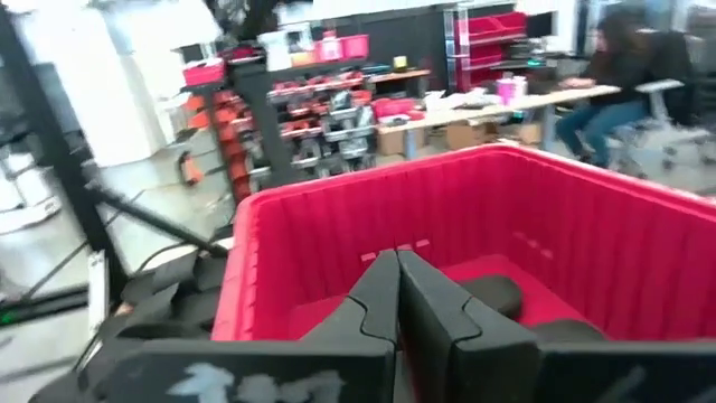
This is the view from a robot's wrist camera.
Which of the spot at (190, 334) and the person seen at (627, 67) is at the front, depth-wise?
I'd say the spot at (190, 334).
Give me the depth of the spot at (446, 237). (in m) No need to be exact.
It's roughly 0.61 metres from the lens.
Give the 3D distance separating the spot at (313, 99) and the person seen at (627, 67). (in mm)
2301 millimetres
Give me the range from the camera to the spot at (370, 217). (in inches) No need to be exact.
Depth: 22 inches.
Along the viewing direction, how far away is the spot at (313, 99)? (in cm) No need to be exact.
Roughly 226 centimetres.
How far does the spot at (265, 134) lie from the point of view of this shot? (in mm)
The camera is 706 millimetres from the spot at (265, 134).
